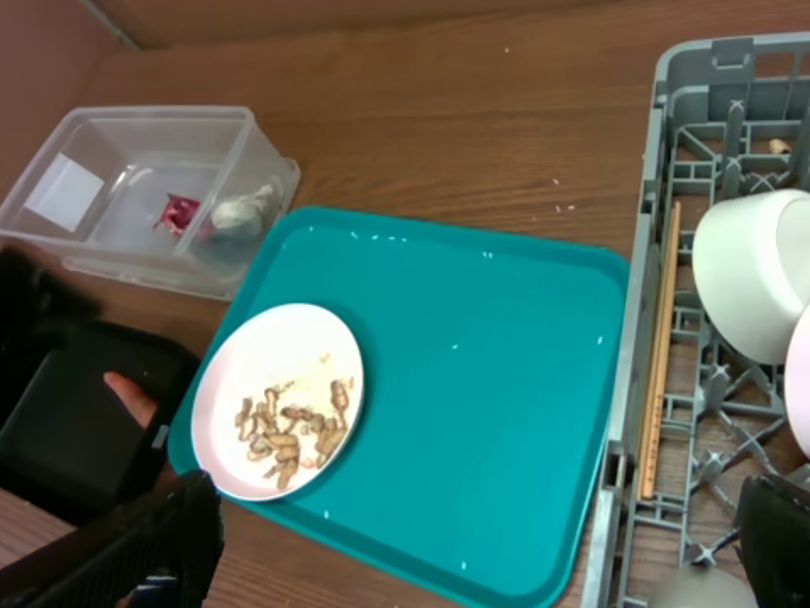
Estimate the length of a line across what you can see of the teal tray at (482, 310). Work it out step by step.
True size ~ 30.8 cm
Edges: (362, 560), (429, 225)
Apparent size = sqrt((429 - 362)**2 + (560 - 225)**2) = 342 px
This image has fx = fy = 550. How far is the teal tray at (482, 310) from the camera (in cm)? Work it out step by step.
Depth = focal length * true size / apparent size = 550 * 30.8 / 342 = 49.5 cm
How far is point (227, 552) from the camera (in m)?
0.483
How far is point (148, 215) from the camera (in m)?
0.716
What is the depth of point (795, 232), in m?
0.335
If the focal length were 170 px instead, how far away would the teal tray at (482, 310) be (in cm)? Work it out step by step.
Depth = focal length * true size / apparent size = 170 * 30.8 / 342 = 15.3 cm
